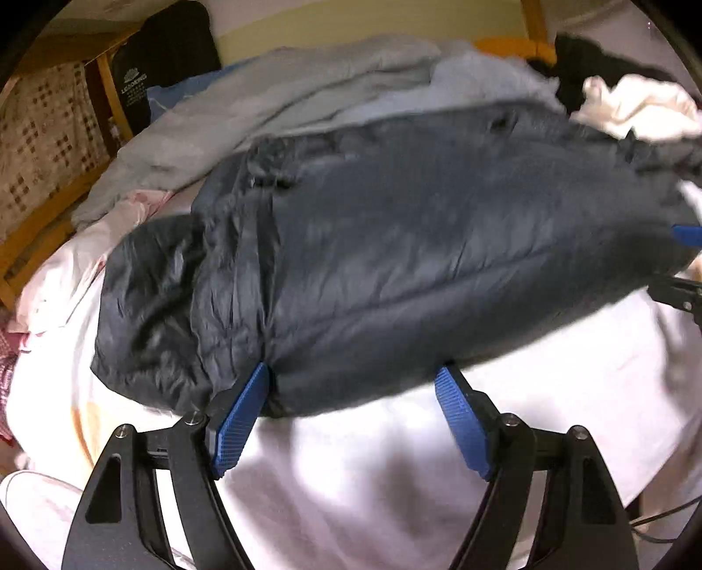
Give me the range from the camera to the dark navy quilted puffer jacket at (395, 246). In millimetres, please.
Answer:
111 millimeters
If you stretched a string from the spot at pixel (326, 84) straight to the dark navy quilted puffer jacket at (395, 246), how long would it be in millimetres?
Answer:
683 millimeters
Find the depth of the spot at pixel (530, 376). In millimetres, please.
Answer:
101 millimeters
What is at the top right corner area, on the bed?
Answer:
A crumpled cream cloth
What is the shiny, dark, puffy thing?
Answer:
A folded puffer jacket
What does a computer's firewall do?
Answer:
Filters network traffic
Could you work out the distance between the spot at pixel (366, 440) and the spot at pixel (181, 300) in millimetres?
Answer:
120 millimeters
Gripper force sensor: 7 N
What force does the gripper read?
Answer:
The gripper force sensor reads 7 N.
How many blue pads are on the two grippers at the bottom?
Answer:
Two
